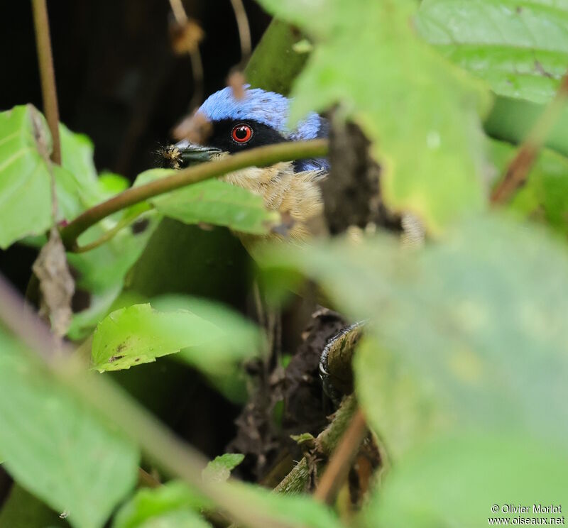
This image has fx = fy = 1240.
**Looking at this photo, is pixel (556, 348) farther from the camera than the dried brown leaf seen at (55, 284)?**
No

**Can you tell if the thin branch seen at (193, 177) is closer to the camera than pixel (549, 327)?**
No

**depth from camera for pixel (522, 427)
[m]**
0.19 m

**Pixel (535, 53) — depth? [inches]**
11 in

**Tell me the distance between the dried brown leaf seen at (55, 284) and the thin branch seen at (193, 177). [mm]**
36 mm

